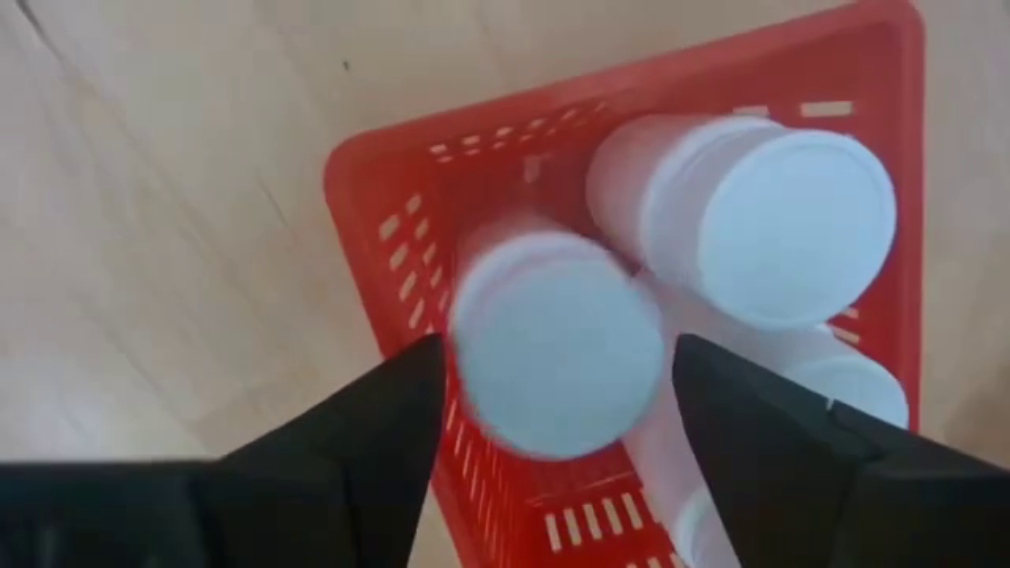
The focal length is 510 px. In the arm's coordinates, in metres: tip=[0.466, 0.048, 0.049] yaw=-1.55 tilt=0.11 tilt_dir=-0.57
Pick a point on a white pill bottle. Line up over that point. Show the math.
White pill bottle: at (556, 340)
Where the gripper would land: (556, 372)
Error right in the picture ≈ -0.003 m
Error up in the picture ≈ 0.012 m
Picture right, in the arm's axes = (cos(yaw), sin(yaw)) = (cos(-1.55), sin(-1.55)) = (0.021, -1.000)
Picture up, in the arm's axes = (-sin(yaw), cos(yaw)) = (1.000, 0.021)
Move = error right × picture right + error up × picture up = -0.003 × (0.021, -1.000) + 0.012 × (1.000, 0.021) = (0.012, 0.003) m
New position = tip + move = (0.466, 0.048) + (0.012, 0.003) = (0.478, 0.051) m
Distance to move = √(0.012² + 0.003²) = 0.012 m
Already lined up (within 0.02 m)? 0.012 < 0.02, so yes
